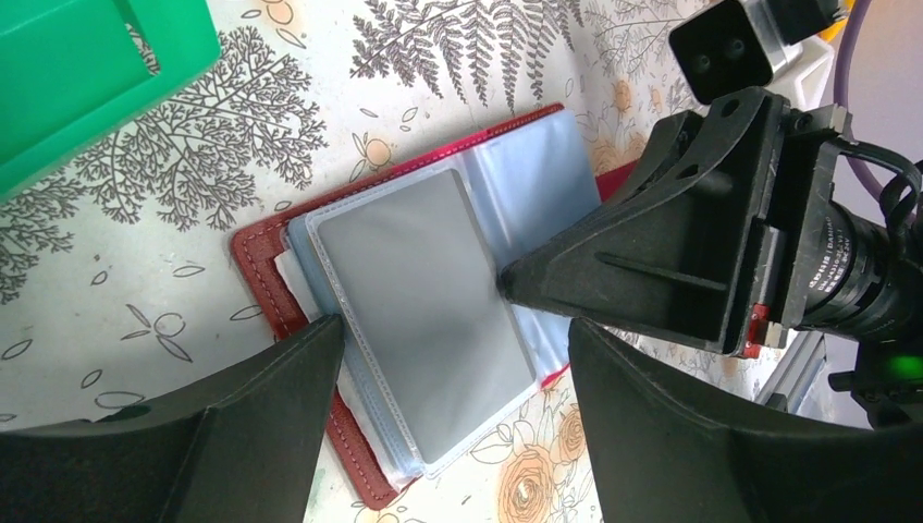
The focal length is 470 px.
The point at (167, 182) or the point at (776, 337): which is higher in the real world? It's the point at (776, 337).
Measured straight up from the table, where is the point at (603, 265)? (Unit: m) Its height is 0.053 meters.
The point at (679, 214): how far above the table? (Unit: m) It's 0.068 meters up.
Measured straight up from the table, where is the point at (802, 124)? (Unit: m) It's 0.101 meters up.
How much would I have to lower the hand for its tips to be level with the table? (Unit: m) The tips are 0.031 meters up.
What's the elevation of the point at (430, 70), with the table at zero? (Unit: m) Its height is 0.000 meters.
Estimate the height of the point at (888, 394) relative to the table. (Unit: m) Its height is 0.114 meters.
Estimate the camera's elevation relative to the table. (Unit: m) It's 0.145 meters up.
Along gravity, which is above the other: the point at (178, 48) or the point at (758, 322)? The point at (758, 322) is higher.
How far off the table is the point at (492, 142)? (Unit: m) It's 0.017 meters up.
